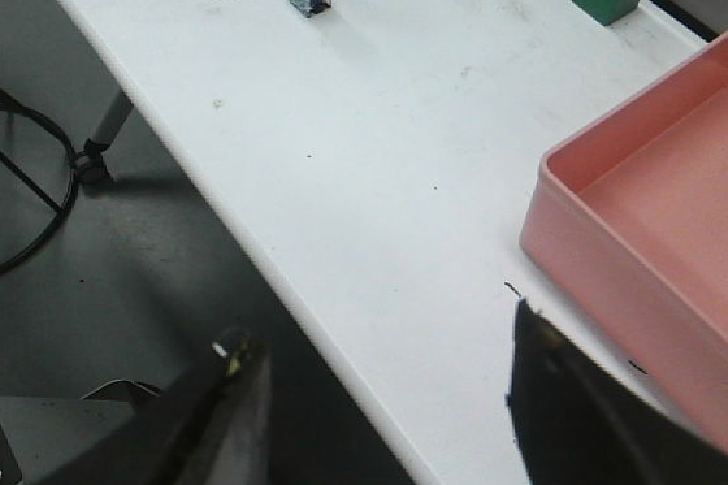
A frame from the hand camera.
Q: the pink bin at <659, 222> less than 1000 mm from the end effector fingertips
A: Yep.
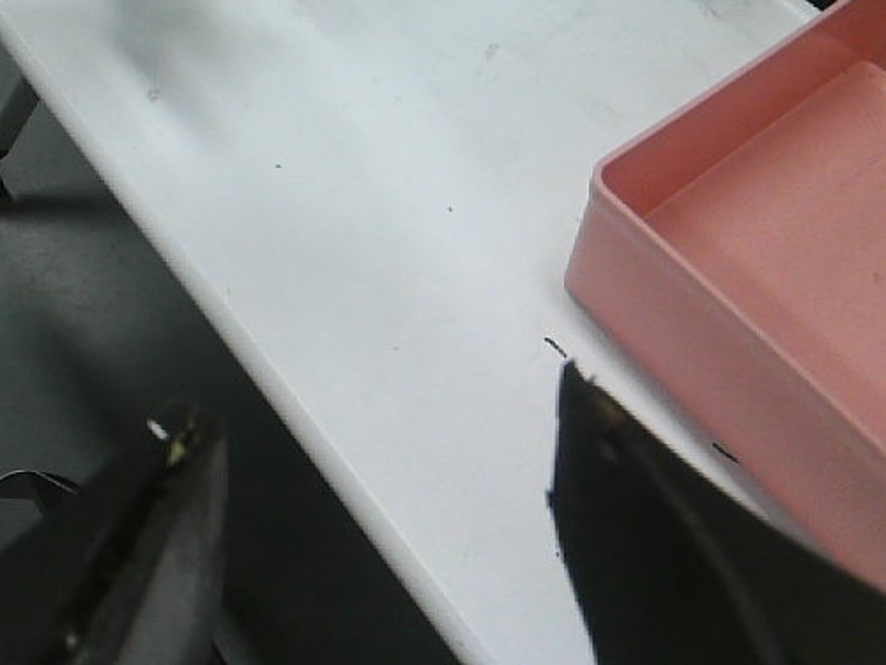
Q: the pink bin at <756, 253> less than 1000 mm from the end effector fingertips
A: Yep.
